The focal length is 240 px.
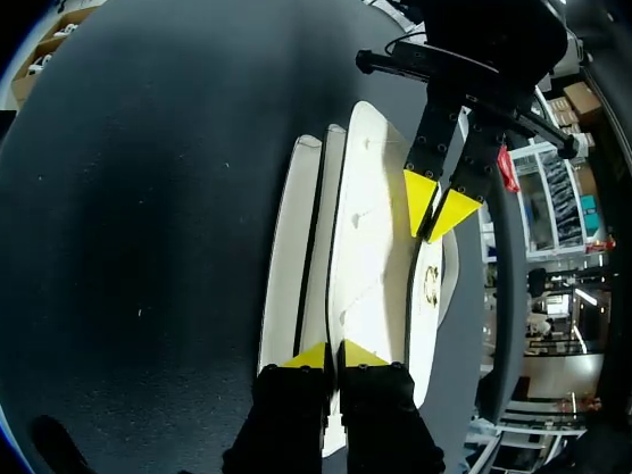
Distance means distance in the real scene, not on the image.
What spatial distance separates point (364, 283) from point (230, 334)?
8.3 centimetres

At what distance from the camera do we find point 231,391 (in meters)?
0.118

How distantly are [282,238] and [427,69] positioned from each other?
143 millimetres

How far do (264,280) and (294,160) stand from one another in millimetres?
88

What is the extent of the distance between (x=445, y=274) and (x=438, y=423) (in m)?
0.239

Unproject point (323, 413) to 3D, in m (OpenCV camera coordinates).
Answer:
(0.001, 0.056, 0.062)

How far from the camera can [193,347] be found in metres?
0.113

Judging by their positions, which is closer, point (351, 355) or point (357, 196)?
point (351, 355)

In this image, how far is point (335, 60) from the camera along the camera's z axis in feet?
0.758

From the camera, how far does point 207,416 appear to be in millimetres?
104

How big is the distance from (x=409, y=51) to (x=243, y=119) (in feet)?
0.400

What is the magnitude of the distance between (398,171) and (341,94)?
0.132 metres

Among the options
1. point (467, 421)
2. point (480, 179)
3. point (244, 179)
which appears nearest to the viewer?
point (480, 179)

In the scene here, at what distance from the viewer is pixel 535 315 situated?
13.006 feet

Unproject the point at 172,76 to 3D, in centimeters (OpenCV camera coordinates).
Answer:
(-10.7, -11.8, 12.3)

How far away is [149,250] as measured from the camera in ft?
0.356

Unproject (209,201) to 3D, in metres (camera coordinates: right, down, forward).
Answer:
(-0.064, -0.022, 0.134)

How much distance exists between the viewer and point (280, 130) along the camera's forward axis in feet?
0.561

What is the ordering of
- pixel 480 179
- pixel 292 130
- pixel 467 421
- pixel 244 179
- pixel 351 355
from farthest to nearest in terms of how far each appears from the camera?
pixel 467 421, pixel 292 130, pixel 244 179, pixel 480 179, pixel 351 355

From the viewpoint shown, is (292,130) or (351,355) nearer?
(351,355)

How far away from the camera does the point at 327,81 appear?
0.214 meters

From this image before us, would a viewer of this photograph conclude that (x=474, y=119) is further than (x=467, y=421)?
No

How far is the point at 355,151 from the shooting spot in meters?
0.122
